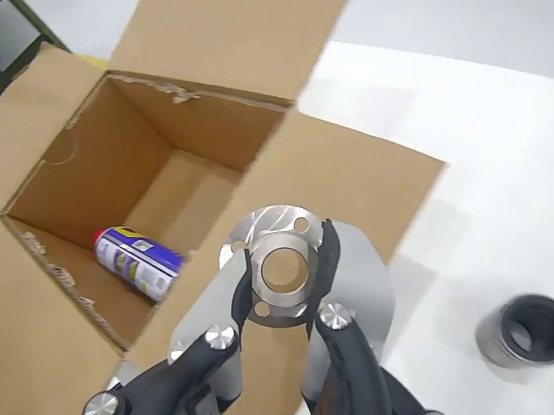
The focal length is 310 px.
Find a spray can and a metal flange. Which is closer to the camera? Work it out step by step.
Spray can: pixel (138, 260), depth ≈ 37.1 cm
Metal flange: pixel (277, 226), depth ≈ 13.1 cm
Depths: 13.1 < 37.1
Answer: metal flange
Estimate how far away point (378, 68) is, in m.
0.424
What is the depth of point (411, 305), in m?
0.308
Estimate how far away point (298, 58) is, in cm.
24.6
